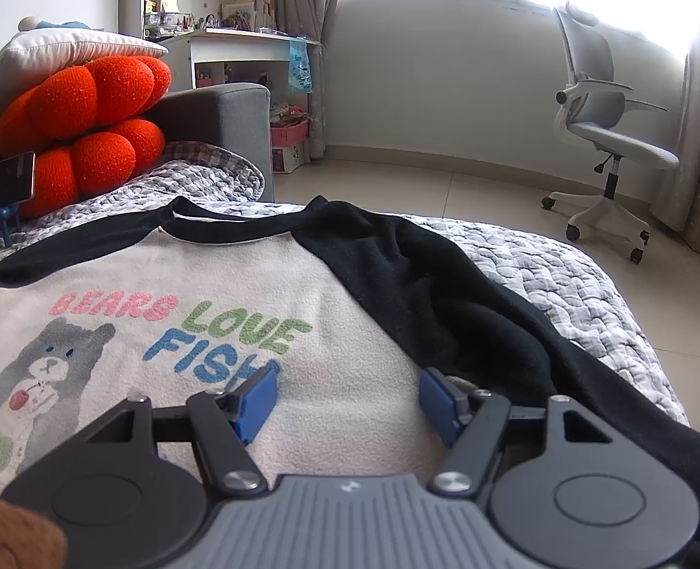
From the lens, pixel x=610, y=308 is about 21.9 centimetres away.
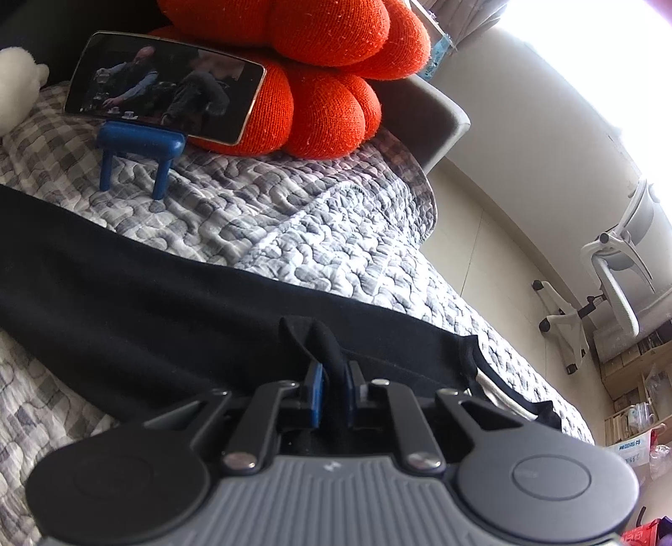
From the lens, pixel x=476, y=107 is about 154.0 centimetres away.
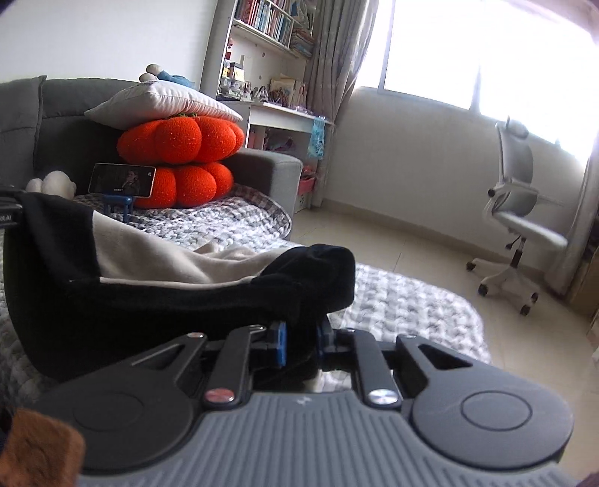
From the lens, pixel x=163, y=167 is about 65.2 centimetres away.
